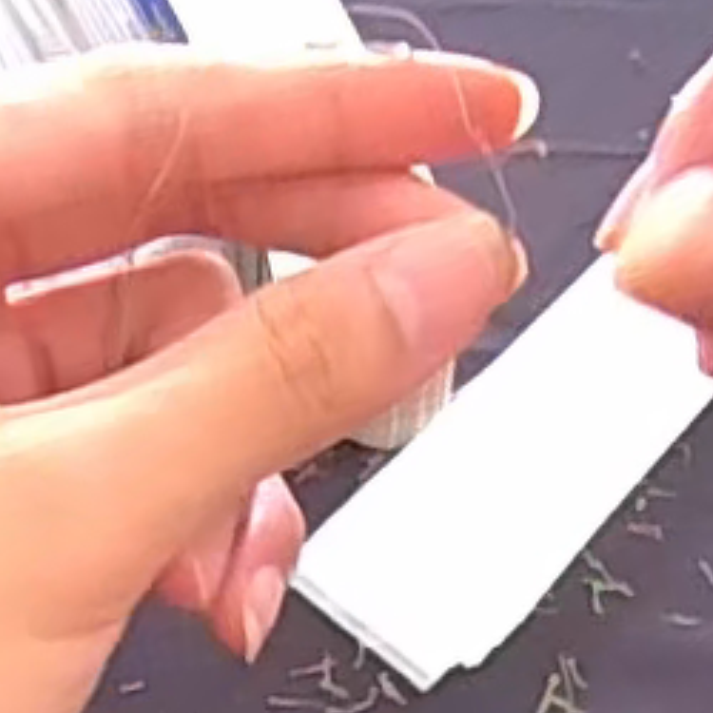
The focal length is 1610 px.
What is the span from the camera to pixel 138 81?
20.4 cm

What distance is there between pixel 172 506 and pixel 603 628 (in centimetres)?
18.7

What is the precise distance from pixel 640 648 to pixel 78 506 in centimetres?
19.8

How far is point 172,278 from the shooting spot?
237mm

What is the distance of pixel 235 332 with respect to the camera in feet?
0.613

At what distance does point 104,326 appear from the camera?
0.759 ft

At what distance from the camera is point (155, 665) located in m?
0.332

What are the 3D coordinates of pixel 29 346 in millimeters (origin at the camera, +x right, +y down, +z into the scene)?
(-45, -1, 225)

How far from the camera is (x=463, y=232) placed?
205 mm

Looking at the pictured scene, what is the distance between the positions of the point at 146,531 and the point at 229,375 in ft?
0.067

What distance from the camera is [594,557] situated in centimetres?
35.6

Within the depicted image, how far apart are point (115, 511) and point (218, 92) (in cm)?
6.0

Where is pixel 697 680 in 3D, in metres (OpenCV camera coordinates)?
(0.072, 0.068, 0.336)

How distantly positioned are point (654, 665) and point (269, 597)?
15.7cm

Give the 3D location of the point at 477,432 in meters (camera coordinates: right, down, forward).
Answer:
(0.028, 0.017, 0.367)

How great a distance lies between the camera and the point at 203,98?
20.5cm

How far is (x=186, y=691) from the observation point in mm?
328
